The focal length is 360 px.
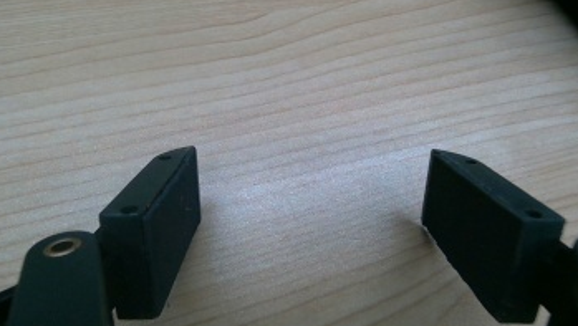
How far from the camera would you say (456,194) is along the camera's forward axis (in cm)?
8.1

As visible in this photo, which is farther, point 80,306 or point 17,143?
point 17,143

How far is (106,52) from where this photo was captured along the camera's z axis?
135 mm

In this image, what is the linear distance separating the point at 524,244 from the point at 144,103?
0.12 m

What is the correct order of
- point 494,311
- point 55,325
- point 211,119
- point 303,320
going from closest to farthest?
point 55,325
point 494,311
point 303,320
point 211,119

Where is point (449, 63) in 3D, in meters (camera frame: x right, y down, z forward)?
(0.064, -0.040, 0.143)

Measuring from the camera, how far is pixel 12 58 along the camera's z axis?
0.13 m

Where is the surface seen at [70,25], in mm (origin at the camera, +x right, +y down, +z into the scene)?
(-88, -55, 140)

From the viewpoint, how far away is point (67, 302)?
2.03 inches

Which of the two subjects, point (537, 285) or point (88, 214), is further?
point (88, 214)

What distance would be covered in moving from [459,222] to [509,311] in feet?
0.06

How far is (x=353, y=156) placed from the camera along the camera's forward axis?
0.398ft

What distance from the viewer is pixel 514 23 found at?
156 mm

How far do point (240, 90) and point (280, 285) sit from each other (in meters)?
0.07

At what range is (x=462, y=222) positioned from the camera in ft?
0.26

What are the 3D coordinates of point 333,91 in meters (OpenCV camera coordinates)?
(0.016, -0.026, 0.133)

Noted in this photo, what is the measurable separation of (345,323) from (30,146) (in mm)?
112

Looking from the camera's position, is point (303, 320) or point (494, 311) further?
point (303, 320)

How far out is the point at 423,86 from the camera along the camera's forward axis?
137 millimetres

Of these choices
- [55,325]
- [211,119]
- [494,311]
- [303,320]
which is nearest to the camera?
[55,325]

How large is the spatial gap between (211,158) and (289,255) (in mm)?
40

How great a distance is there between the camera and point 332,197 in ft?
0.37
